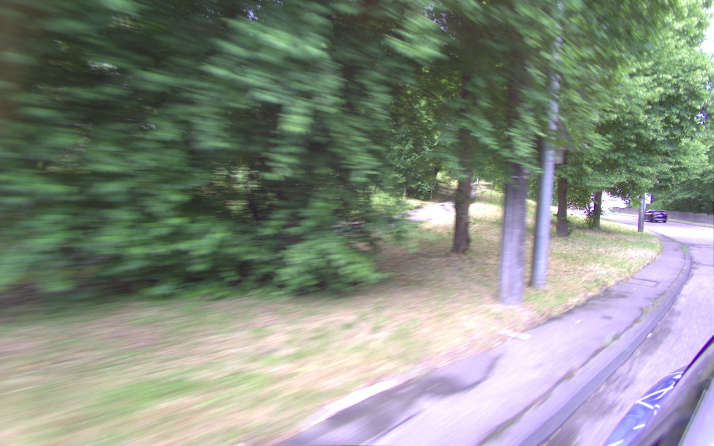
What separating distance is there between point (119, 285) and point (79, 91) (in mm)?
2852

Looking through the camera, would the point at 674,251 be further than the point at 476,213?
Yes

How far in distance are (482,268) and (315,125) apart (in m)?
5.71

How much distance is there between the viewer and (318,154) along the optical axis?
4.47 m

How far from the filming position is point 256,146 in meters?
4.17

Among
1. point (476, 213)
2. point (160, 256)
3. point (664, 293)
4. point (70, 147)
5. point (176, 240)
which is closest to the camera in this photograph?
point (70, 147)

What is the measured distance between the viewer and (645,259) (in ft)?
37.6

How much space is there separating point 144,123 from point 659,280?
35.0 ft

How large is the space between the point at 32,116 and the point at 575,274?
31.7ft

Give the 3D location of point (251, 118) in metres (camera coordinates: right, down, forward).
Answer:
(-1.03, -0.99, 3.77)

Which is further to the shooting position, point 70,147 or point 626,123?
point 626,123

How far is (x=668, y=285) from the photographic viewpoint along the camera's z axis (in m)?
7.85

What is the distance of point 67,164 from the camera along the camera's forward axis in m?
3.80

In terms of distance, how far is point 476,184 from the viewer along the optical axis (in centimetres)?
929

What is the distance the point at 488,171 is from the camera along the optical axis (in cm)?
511

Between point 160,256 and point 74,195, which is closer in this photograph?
point 74,195

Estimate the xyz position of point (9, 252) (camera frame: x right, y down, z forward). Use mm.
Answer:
(-3183, 306, 3427)

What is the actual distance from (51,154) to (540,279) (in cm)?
720

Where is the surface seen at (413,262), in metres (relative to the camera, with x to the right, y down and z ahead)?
(1.43, 0.98, 8.60)

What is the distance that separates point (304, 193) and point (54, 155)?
8.39 ft

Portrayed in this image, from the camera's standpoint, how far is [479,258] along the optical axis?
8.98 metres

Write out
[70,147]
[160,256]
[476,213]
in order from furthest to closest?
[476,213] > [160,256] > [70,147]

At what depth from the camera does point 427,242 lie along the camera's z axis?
12012mm
